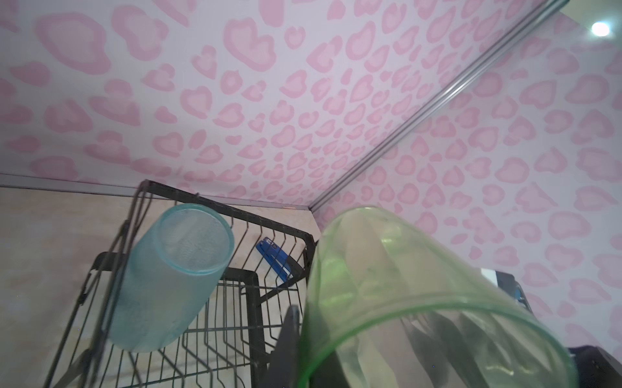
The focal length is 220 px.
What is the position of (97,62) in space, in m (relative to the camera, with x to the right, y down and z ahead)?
(-0.287, -0.173, 0.304)

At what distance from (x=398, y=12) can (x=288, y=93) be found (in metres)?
0.273

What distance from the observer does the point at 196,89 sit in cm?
39.1

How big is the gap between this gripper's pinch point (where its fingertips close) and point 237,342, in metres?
0.433

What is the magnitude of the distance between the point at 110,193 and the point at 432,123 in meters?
0.926

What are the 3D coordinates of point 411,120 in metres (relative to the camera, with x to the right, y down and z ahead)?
(0.386, -0.244, 0.768)

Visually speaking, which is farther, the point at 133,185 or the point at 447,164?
the point at 447,164

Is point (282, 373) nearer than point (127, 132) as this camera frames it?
Yes

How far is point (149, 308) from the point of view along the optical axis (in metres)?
0.159

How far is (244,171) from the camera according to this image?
618 mm

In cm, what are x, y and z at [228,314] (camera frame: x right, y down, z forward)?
(-15.7, 23.9, 46.2)

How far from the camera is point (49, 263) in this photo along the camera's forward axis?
12.72 inches

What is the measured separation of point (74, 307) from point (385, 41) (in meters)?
0.722

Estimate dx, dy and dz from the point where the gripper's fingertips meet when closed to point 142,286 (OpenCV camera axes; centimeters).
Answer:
(-11.2, 1.0, 5.9)

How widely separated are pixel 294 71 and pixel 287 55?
36 mm

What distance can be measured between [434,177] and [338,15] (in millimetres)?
569

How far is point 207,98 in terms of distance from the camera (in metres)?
0.412

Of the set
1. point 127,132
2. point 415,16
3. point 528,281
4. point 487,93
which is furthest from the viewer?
point 487,93

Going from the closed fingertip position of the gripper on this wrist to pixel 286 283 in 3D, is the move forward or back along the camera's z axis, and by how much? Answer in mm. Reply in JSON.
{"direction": "forward", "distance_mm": 311}

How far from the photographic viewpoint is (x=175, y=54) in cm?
33.7

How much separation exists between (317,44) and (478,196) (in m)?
0.627

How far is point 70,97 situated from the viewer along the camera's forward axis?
12.58 inches

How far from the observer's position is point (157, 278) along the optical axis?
148mm

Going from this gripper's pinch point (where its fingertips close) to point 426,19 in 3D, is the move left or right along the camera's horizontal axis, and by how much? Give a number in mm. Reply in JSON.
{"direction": "right", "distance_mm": 278}

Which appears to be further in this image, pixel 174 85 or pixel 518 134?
pixel 518 134

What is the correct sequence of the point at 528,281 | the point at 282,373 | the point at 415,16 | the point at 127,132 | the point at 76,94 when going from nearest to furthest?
1. the point at 282,373
2. the point at 76,94
3. the point at 127,132
4. the point at 415,16
5. the point at 528,281

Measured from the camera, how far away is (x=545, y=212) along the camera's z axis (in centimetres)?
57.6
